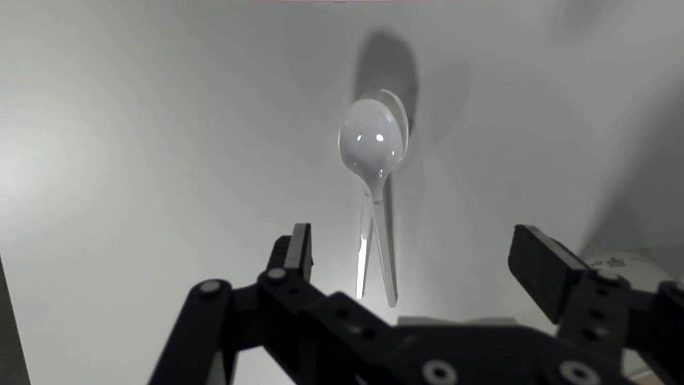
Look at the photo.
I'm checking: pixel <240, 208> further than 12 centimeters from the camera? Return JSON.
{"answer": true}
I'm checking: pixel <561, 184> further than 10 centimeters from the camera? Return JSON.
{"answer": true}
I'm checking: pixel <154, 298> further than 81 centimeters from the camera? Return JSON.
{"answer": false}
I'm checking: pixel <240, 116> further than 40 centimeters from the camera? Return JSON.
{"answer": false}
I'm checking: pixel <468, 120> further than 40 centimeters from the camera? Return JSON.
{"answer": false}
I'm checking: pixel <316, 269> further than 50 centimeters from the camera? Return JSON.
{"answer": false}
